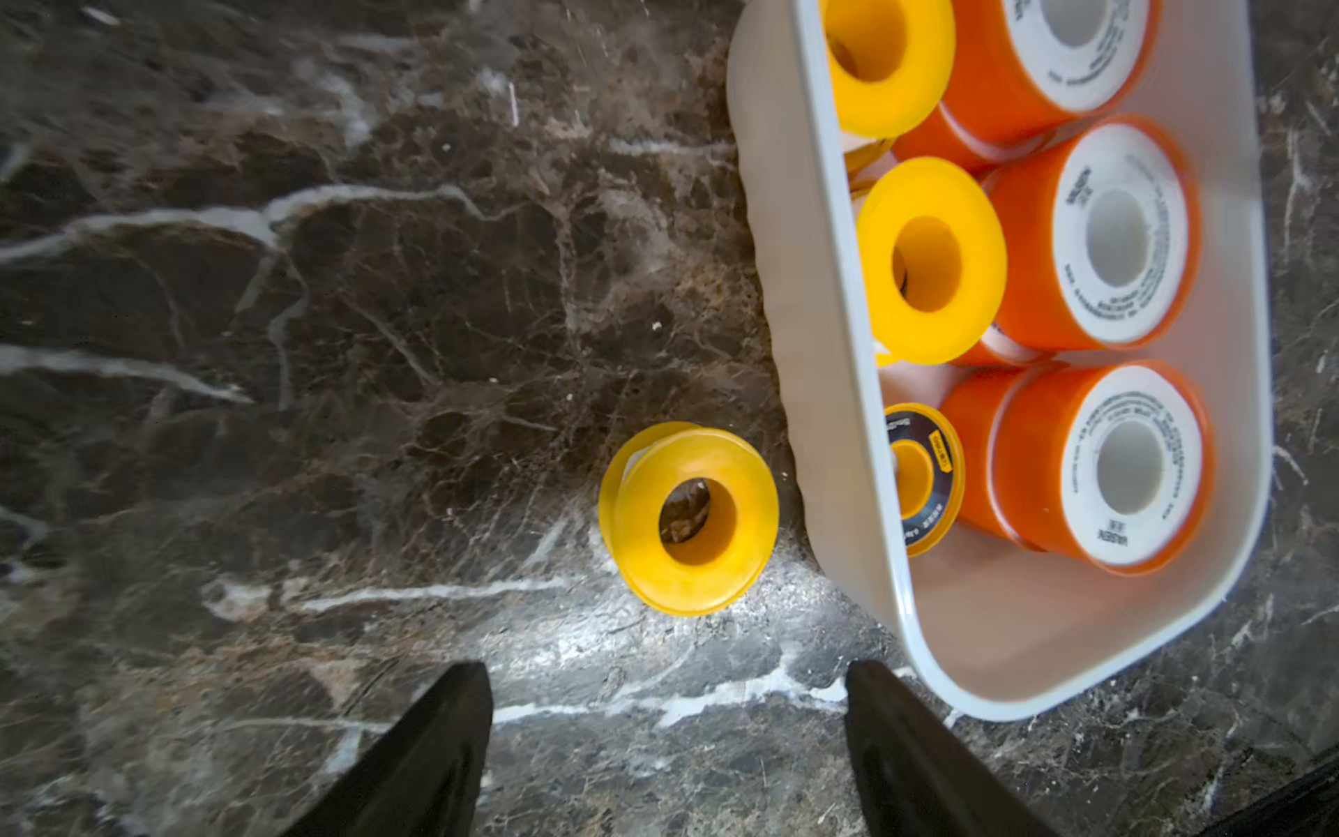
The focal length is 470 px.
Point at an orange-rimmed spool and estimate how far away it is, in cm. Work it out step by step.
Pixel: (1104, 440)
Opposite edges: (1103, 368), (1103, 568)
Size in the image = 568 - 368 = 200 px
True size ≈ 6.6 cm
Depth = focal length · true size / size in the image = 470 · 6.6 / 200 = 15.5 cm
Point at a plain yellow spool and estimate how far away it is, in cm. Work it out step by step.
Pixel: (690, 577)
Opposite edges: (689, 423), (689, 615)
Size in the image = 615 - 423 = 192 px
True size ≈ 5.8 cm
Depth = focal length · true size / size in the image = 470 · 5.8 / 192 = 14.2 cm
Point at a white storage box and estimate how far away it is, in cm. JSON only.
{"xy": [1015, 626], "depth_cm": 16.9}
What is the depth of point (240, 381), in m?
0.136
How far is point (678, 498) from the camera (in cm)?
17.3
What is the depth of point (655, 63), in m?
0.163
